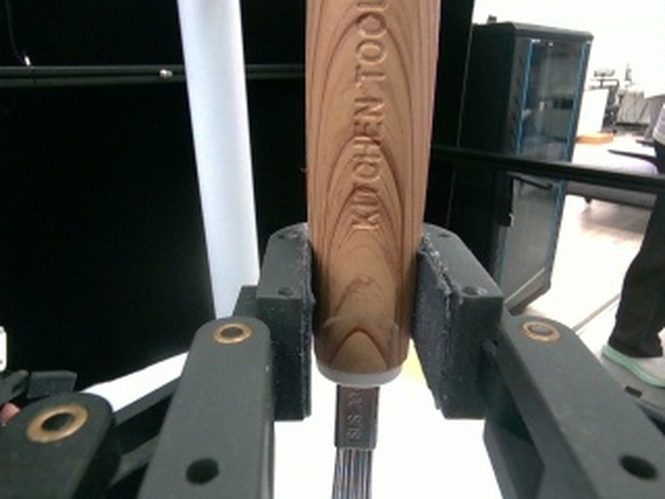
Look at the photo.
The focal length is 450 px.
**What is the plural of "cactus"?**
Cacti or cactuses

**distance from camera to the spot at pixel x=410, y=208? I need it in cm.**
I'd say 8.9 centimetres.

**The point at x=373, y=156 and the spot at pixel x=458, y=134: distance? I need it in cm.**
About 135.7 centimetres, straight-line.

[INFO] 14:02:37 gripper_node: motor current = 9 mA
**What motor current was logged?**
The logged motor current was 9 mA.

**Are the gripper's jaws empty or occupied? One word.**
Occupied

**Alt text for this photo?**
A black robotic gripper holds a kitchen tool by its wood-patterned handle.

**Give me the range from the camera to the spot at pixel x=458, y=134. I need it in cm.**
Roughly 134.9 centimetres from the viewpoint.

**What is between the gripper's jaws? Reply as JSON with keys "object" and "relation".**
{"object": "wood-patterned handle", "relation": "between the gripper's jaws"}

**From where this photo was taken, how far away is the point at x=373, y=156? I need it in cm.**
Roughly 8.4 centimetres.

